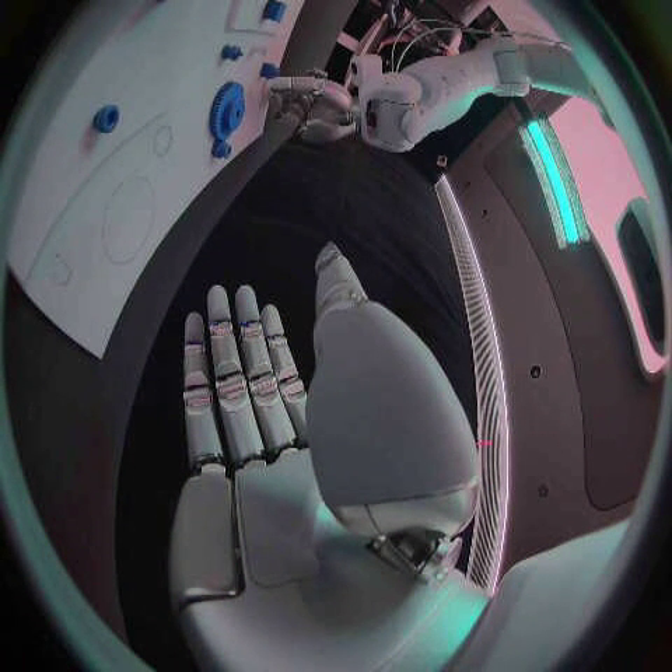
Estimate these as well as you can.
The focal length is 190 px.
How much distance separates the camera from the surface at [455, 241], in feet?
5.3ft
Estimate the real-world distance between the surface at [214, 191] and the surface at [346, 172]. In feet, please.
3.8ft
How far does the surface at [473, 322] sit from the surface at [447, 206], in feet?
4.4ft
what depth is the surface at [473, 322] at
In feet, please.
4.0ft
Let me know the depth of the surface at [472, 156]. In feet, please.
5.1ft
Distance of the surface at [346, 172] from camera < 2ft?
no
